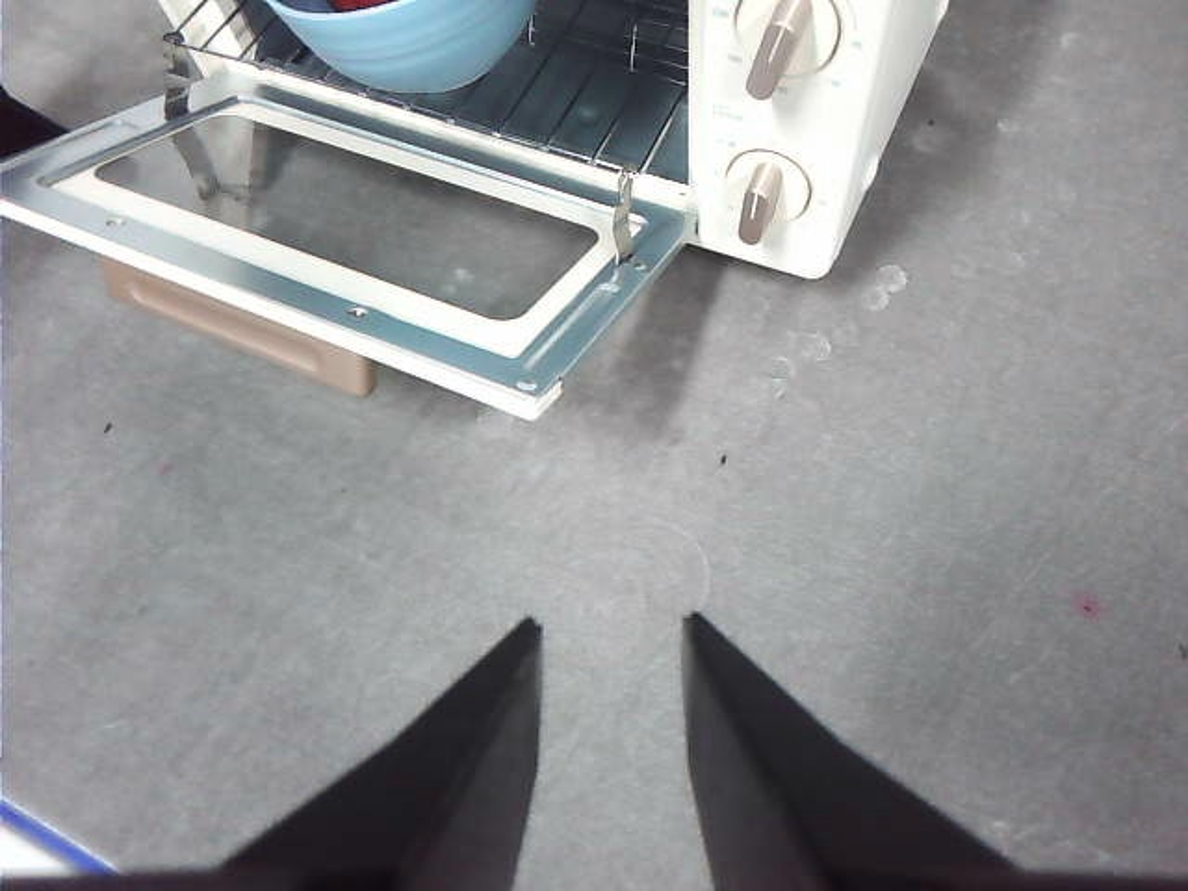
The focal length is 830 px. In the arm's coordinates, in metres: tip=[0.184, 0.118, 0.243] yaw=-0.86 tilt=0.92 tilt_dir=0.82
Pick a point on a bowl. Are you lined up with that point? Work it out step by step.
Bowl: at (400, 38)
Going straight down, the gripper lands at: (687, 829)
Gap right in the image ≈ -0.095 m
Gap up in the image ≈ 0.270 m
Image right, in the arm's axes = (cos(yaw), sin(yaw)) = (cos(-0.86), sin(-0.86)) = (0.652, -0.758)
Image up, in the arm's axes = (-sin(yaw), cos(yaw)) = (0.758, 0.652)
Move = gap right × image right + gap up × image up = -0.095 × (0.652, -0.758) + 0.270 × (0.758, 0.652) = (0.143, 0.248) m
Target = tip + move = (0.184, 0.118) + (0.143, 0.248) = (0.327, 0.366) m
Distance to move = √(0.143² + 0.248²) = 0.286 m
Lined up (within 0.02 m)? 0.286 ≥ 0.02, so no
